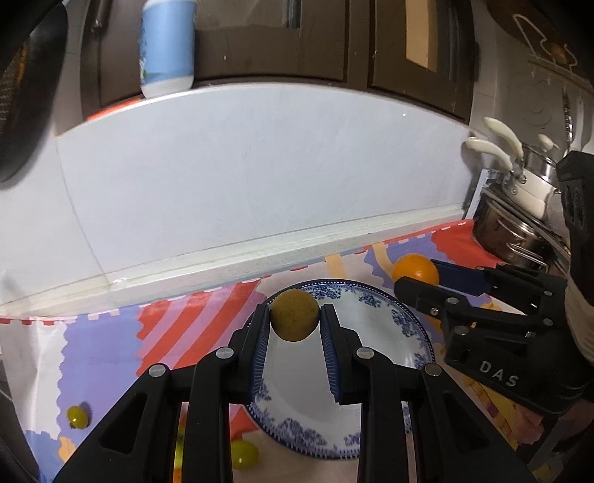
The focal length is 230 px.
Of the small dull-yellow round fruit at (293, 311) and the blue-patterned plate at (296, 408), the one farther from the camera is the blue-patterned plate.
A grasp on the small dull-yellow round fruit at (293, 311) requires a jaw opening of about 2.7cm.
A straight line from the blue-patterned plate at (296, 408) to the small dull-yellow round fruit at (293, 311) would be 13.2cm long.
